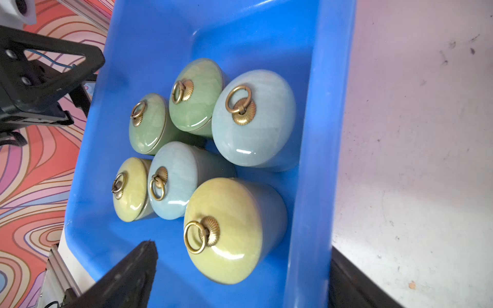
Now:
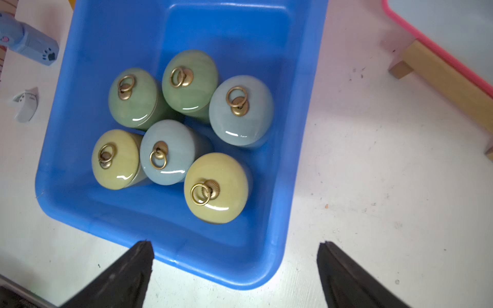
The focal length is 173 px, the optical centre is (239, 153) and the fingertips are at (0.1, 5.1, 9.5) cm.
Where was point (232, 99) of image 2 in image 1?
[233, 104]
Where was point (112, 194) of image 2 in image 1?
[127, 228]
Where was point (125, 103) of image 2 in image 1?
[137, 130]
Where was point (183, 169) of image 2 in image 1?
[184, 200]
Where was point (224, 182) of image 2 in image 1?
[225, 220]
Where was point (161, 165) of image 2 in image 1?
[160, 196]
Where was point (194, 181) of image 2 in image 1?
[191, 217]
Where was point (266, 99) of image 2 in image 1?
[283, 96]
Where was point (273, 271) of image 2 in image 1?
out of view
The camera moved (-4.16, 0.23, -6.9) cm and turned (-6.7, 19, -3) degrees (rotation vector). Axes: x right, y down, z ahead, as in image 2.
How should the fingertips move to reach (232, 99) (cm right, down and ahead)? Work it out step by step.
Match in image 1: (233, 104)
Lens distortion: small
With the camera's turn undone = (233, 104) rotated by (6.7, -19, 3) degrees = (175, 75)
Disparity in x = 175 - 232 = -57 px
Pixels from centre = 175 - 239 = -64 px
Depth = (focal length * move right - pixels from centre * move ahead) / disparity = (173 * (-4.16) - (-64) * (-6.9)) / (-57) = (-719.68 - 441.6) / (-57) = -1161.28 / (-57) = 20.4 cm
Right of the camera: about -0.8 cm
Down from the camera: about -5.9 cm
Offset = (right, down, depth) - fingertips = (-0.8, -5.9, 20.4) - (0.1, 5.1, 9.5) = (-0.9, -11.0, 10.9) cm
Is that point where the fingertips would close? no
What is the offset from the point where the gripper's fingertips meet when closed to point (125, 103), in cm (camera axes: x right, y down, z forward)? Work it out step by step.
Match in image 1: (137, 130)
Lens distortion: small
With the camera's turn undone = (137, 130) rotated by (6.7, -19, 3) degrees = (33, 88)
Disparity in x = 33 - 125 = -92 px
Pixels from centre = 33 - 239 = -206 px
Depth = (focal length * move right - pixels from centre * move ahead) / disparity = (173 * (-4.16) - (-206) * (-6.9)) / (-92) = (-719.68 - 1421.4) / (-92) = -2141.08 / (-92) = 23.3 cm
Right of the camera: about -15.4 cm
Down from the camera: about -6.3 cm
Offset = (right, down, depth) - fingertips = (-15.4, -6.3, 23.3) - (0.1, 5.1, 9.5) = (-15.5, -11.4, 13.8) cm
Is that point where the fingertips would close? no
